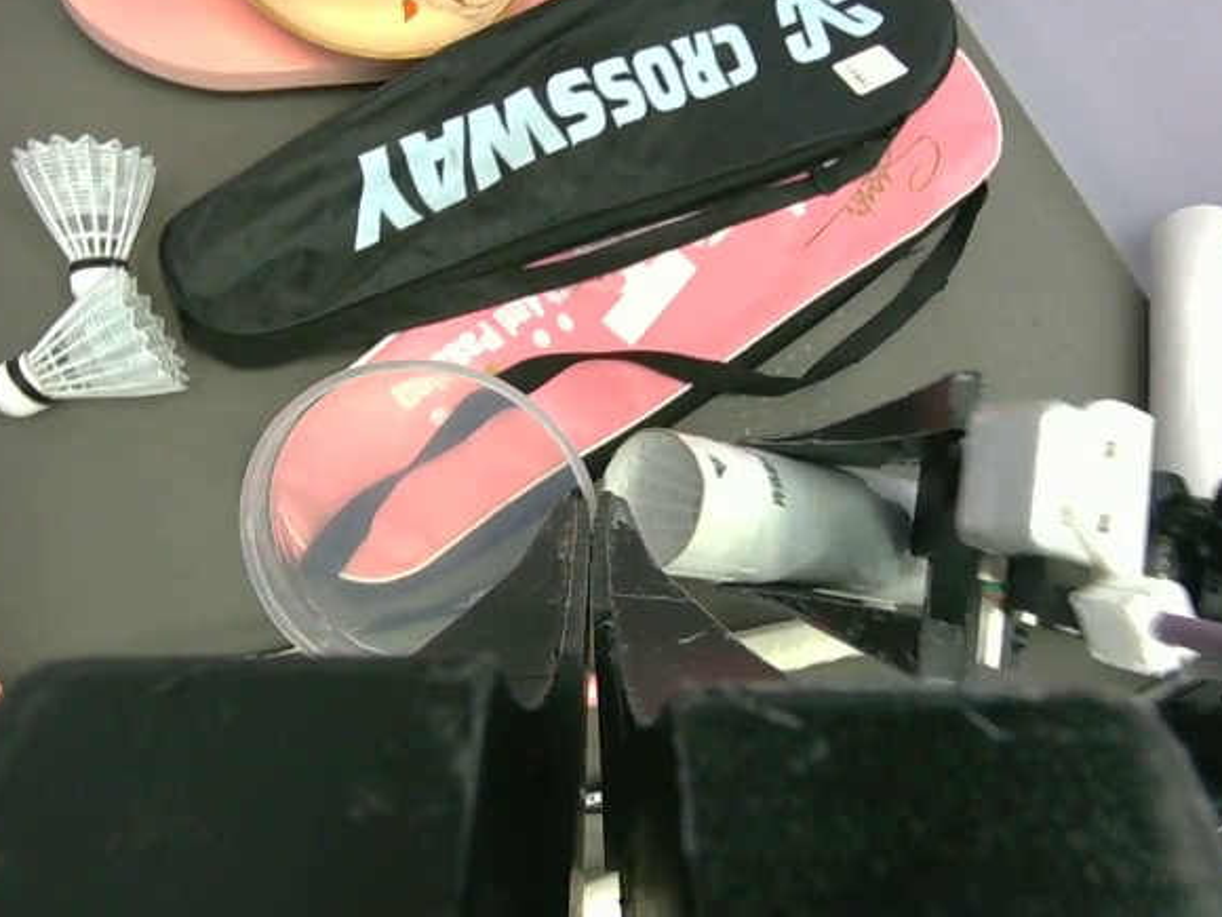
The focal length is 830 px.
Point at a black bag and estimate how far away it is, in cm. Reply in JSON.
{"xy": [730, 74], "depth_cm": 61.6}
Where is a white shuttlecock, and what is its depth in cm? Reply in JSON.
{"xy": [87, 188], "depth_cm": 39.5}
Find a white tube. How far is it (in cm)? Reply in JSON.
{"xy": [1197, 304], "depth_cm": 63.3}
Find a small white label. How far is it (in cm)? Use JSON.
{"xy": [869, 68], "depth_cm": 66.4}
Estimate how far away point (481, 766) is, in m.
0.039
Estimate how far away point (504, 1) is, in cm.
52.8
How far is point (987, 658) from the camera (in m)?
0.257
